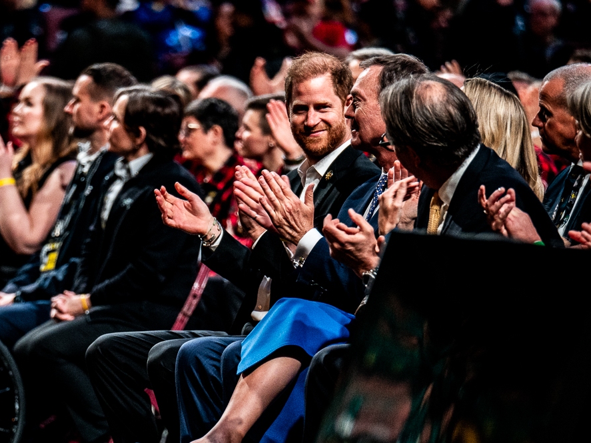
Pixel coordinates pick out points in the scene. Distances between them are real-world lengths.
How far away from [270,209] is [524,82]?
4915 millimetres

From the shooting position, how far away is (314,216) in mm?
6445

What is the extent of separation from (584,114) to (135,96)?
373cm

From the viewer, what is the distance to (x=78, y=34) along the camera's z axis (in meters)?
14.0

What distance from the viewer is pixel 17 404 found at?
748cm

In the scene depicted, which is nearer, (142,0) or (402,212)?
(402,212)

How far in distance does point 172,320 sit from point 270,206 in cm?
221

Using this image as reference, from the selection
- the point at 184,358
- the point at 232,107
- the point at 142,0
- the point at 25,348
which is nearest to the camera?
the point at 184,358

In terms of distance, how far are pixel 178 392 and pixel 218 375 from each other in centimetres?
15

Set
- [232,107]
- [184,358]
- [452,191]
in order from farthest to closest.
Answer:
1. [232,107]
2. [184,358]
3. [452,191]

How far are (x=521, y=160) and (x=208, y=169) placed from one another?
4.63 m

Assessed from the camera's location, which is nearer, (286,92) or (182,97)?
(286,92)

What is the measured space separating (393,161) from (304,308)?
103 cm

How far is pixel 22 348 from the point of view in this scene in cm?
796

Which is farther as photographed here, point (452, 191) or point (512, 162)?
point (512, 162)

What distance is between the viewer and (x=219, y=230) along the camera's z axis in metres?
6.39

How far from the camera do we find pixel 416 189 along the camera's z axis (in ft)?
18.6

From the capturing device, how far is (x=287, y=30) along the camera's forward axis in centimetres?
1459

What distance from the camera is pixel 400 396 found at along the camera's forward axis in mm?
4233

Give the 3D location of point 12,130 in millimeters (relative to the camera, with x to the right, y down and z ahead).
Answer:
(-1689, -540, 10290)

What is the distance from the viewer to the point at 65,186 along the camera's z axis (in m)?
9.94

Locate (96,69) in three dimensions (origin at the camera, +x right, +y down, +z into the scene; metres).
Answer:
(-1.15, -0.88, 10.03)

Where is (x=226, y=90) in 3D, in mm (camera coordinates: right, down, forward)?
(-490, -933, 12315)
